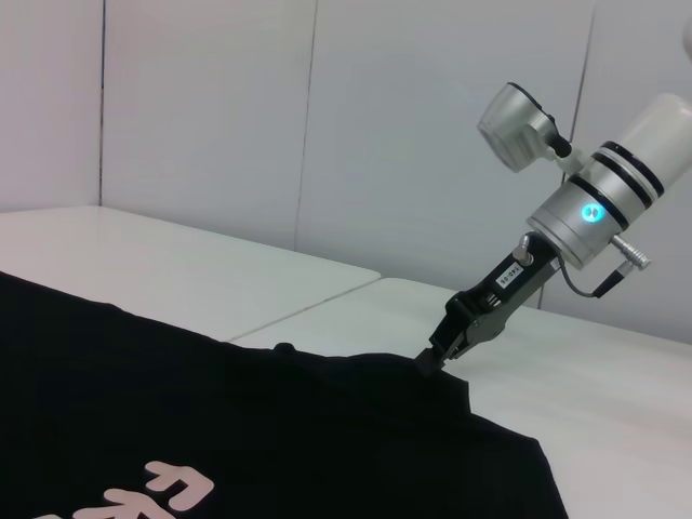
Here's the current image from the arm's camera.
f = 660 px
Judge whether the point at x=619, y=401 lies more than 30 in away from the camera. nope
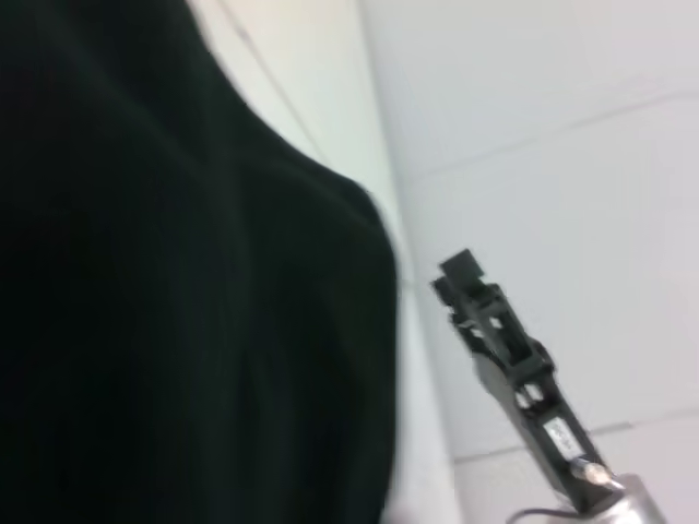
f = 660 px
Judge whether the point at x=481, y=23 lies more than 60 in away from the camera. nope
